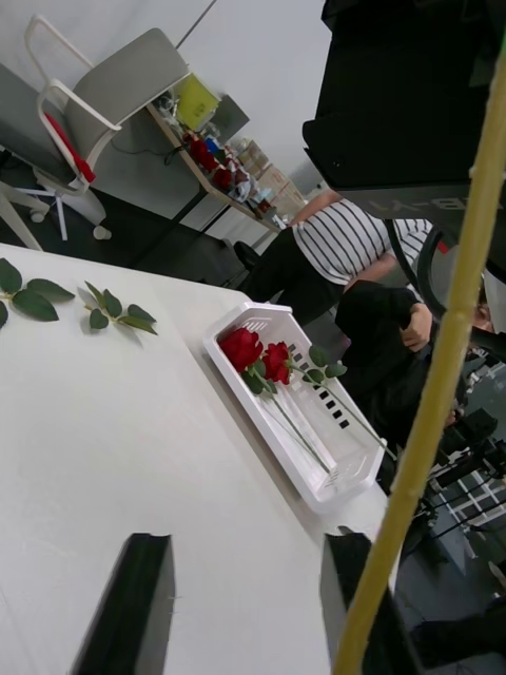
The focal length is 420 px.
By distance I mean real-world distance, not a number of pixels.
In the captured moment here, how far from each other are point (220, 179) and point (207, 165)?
101 mm

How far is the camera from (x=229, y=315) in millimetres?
724

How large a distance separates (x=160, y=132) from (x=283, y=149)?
111.5cm

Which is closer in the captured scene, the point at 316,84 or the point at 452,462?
the point at 452,462

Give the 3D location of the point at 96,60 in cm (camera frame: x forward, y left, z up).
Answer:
(190.6, 71.9, 129.4)

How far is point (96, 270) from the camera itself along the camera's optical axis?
2.135 feet

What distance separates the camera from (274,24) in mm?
2286

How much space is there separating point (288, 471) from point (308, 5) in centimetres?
266.3

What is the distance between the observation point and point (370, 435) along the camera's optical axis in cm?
86.2

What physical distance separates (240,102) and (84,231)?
130.4 cm

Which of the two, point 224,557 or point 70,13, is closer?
point 224,557

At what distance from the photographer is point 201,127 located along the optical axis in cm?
237.7

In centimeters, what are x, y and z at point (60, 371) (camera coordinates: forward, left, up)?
(46.1, 21.3, -3.8)

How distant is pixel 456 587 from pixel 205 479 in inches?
144.27

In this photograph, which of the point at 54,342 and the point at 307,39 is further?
the point at 307,39

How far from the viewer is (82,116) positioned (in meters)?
1.52

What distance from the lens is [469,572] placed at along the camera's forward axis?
3719 millimetres

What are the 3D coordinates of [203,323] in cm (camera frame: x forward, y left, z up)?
(83.4, 9.4, 2.9)

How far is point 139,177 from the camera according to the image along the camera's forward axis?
2.75 meters

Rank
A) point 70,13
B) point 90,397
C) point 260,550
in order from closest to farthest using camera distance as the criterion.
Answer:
point 90,397
point 260,550
point 70,13

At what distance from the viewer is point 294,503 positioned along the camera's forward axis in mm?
673

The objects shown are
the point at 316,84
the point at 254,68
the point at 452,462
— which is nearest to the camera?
the point at 452,462

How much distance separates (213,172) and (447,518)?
3494 mm
